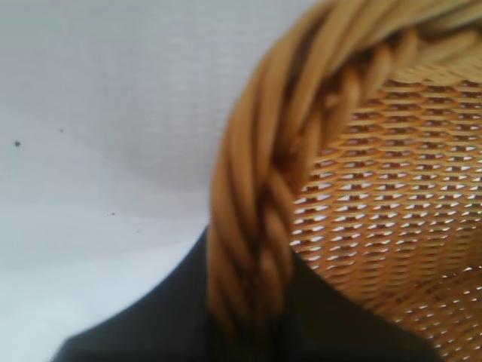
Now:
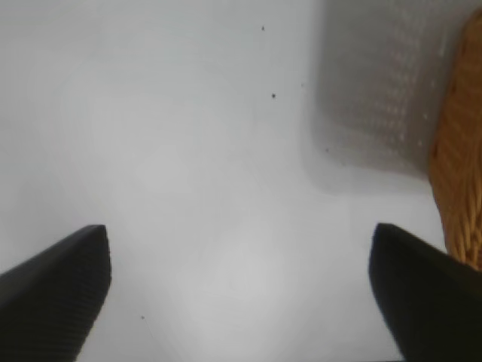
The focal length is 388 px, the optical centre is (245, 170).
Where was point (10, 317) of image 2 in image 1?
on the gripper
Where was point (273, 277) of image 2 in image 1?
out of view
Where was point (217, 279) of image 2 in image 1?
out of view
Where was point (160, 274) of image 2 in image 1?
out of view
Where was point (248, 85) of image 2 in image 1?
out of view
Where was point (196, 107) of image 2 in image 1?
out of view
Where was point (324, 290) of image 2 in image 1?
out of view
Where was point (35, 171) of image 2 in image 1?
out of view
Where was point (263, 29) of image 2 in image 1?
out of view
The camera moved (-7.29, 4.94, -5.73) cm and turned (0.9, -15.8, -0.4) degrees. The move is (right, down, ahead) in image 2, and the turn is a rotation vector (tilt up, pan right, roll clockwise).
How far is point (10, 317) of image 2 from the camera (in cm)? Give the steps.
Match in image 1: it moves with the camera, so can't triangulate
Depth ~ 7.4 cm
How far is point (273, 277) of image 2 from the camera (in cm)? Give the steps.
Match in image 1: out of view, so can't triangulate
Depth ~ 31.8 cm
